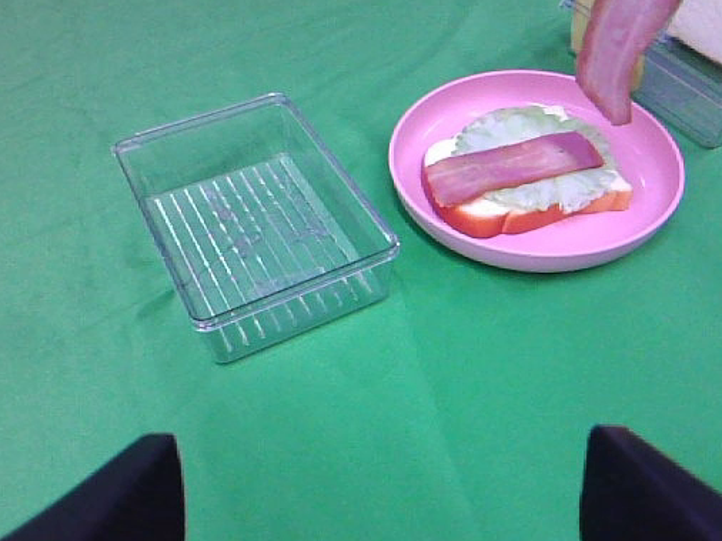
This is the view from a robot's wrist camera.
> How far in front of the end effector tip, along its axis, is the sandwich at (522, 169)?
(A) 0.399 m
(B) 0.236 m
(A)
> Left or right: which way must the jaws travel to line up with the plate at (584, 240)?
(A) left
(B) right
(B)
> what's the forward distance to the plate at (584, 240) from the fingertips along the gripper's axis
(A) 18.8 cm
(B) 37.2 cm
(B)
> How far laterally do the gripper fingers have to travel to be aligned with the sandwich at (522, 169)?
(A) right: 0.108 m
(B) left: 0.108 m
(A)
